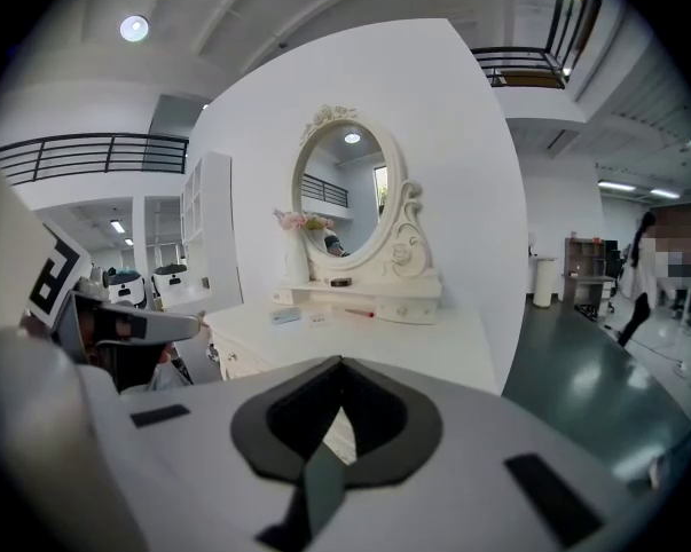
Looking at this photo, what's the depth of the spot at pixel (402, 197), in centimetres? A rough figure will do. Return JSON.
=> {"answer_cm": 50}
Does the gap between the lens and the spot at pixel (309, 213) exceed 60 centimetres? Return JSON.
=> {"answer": true}
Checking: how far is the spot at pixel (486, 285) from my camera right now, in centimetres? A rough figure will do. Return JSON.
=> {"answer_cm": 44}
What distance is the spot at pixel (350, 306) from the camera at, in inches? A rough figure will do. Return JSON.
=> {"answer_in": 24}
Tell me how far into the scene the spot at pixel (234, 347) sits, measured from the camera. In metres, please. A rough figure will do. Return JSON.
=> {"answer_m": 0.47}
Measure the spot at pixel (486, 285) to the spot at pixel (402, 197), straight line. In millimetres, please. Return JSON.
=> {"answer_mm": 376}
